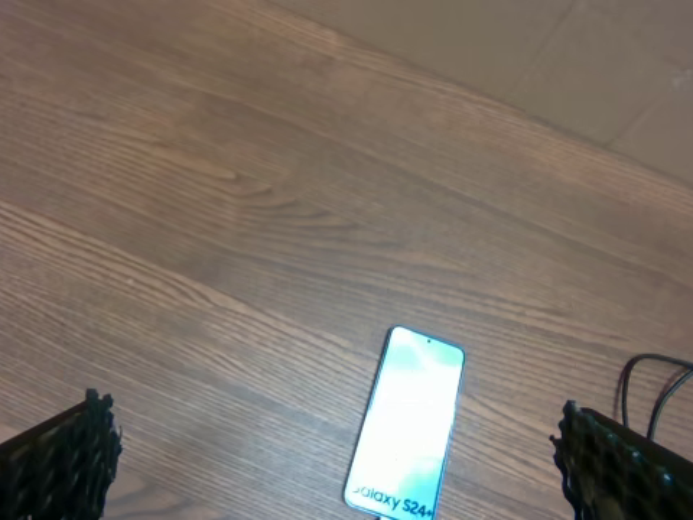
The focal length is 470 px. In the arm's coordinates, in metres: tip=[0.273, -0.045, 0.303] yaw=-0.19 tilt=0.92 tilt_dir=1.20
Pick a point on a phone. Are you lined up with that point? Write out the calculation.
Phone: at (393, 486)
Going straight down, the gripper lands at: (249, 467)
Gap right in the picture: about 0.118 m
Gap up in the picture: about -0.013 m
Picture right, in the arm's axes = (cos(yaw), sin(yaw)) = (cos(-0.19), sin(-0.19)) = (0.982, -0.189)
Picture up, in the arm's axes = (-sin(yaw), cos(yaw)) = (0.189, 0.982)
Move = gap right * picture right + gap up * picture up = 0.118 * (0.982, -0.189) + (-0.013) * (0.189, 0.982) = (0.113, -0.035) m
New position = tip + move = (0.273, -0.045) + (0.113, -0.035) = (0.386, -0.080) m
Distance to move = sqrt(0.113^2 + (-0.035)^2) = 0.118 m
Lined up (within 0.02 m)? 0.118 >= 0.02, so no
